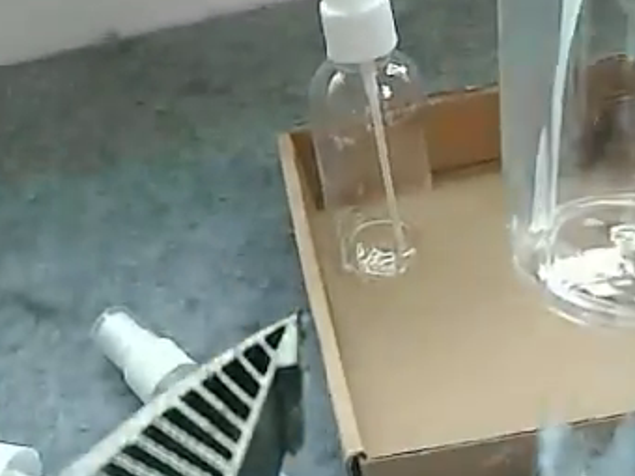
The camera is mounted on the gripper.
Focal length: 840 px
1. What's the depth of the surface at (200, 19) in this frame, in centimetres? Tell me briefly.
The distance between the lens and the surface at (200, 19) is 48.7 cm.
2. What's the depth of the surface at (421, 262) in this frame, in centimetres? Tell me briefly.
The distance between the lens and the surface at (421, 262) is 34.2 cm.
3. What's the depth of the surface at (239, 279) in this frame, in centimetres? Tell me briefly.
The distance between the lens and the surface at (239, 279) is 34.8 cm.
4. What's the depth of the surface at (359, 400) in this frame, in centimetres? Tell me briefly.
The distance between the lens and the surface at (359, 400) is 30.1 cm.
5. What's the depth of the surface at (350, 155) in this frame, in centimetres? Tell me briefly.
The distance between the lens and the surface at (350, 155) is 29.3 cm.
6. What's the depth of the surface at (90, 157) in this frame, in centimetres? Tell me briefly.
The distance between the lens and the surface at (90, 157) is 41.3 cm.
